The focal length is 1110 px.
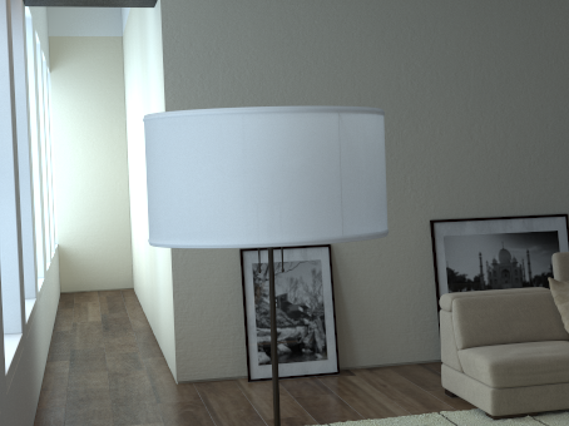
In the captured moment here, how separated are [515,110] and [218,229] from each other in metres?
6.28

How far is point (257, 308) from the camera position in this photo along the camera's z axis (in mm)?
8444

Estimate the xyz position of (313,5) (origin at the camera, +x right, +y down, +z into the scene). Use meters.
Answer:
(0.23, -1.59, 8.55)

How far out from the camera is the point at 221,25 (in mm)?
8427

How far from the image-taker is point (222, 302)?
849 cm

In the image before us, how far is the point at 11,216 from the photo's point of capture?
658 cm

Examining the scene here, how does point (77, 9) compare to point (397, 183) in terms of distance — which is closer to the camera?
point (397, 183)

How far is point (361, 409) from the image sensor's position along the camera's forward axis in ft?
23.6

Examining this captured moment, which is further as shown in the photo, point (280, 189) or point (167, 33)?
point (167, 33)

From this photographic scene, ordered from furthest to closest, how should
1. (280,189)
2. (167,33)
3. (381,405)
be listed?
(167,33) > (381,405) > (280,189)

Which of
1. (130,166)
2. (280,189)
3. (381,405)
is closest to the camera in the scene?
(280,189)

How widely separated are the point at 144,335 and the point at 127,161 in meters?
5.05

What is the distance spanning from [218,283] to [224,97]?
140cm

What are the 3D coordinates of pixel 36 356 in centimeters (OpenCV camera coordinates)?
(-175, 102, 818)

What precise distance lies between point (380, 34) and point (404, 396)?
2.87 metres

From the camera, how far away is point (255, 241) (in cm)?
295

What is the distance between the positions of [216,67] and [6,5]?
7.10 ft

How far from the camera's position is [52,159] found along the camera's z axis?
15.6 metres

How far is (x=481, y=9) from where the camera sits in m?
8.77

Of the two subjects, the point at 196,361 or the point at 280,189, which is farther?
the point at 196,361

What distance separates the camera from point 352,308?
867 cm

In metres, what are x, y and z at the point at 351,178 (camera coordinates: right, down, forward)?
(0.18, -0.09, 3.03)

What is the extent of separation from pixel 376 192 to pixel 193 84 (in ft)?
17.8
